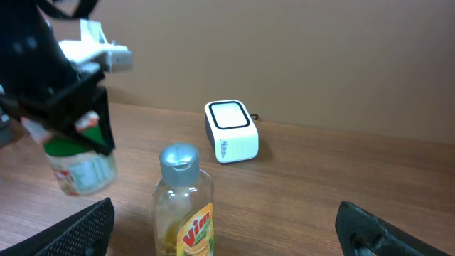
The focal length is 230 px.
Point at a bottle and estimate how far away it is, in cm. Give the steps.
Location: (183, 190)
Edges: (153, 199), (212, 199)
Apparent size = 212 − 153 = 59 px
Real size ≈ 5.0 cm
Distance = focal length × real size / apparent size = 230 × 5.0 / 59 = 19.5 cm
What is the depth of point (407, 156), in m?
0.485
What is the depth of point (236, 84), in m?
0.617
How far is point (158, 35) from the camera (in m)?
0.616
